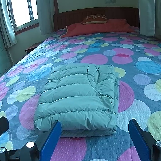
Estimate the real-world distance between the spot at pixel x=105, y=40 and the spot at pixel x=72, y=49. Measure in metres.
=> ~0.30 metres.
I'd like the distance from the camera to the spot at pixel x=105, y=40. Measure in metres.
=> ~0.93 metres.
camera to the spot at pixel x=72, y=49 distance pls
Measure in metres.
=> ~0.87 metres.
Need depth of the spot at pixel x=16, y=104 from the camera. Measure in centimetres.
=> ~41 centimetres.
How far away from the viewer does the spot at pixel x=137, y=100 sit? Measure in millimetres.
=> ~325 millimetres.
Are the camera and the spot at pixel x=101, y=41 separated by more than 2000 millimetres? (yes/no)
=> No.
